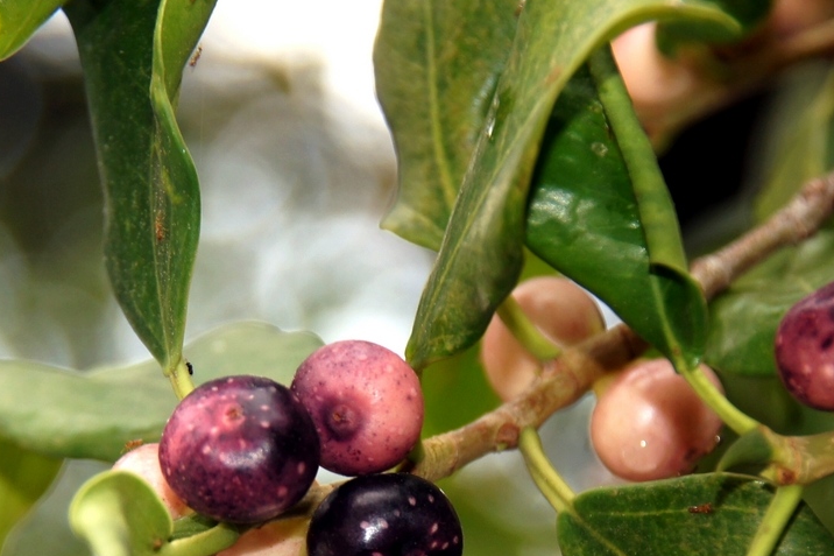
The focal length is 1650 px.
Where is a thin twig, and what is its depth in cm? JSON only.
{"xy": [629, 342], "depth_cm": 12.8}
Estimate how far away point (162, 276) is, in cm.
11.7
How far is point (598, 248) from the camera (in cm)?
10.7
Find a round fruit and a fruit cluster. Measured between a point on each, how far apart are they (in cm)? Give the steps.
Round fruit: pixel (386, 546), depth ≈ 10.5 cm
Fruit cluster: pixel (280, 467), depth ≈ 10.2 cm
Difference across the image ≈ 0.8 cm
Depth difference = 10.5 − 10.2 = 0.3 cm
Straight-line distance = √(difference across the image² + depth difference²) = √(0.8² + 0.3²) = 0.9 cm
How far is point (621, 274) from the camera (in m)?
0.107
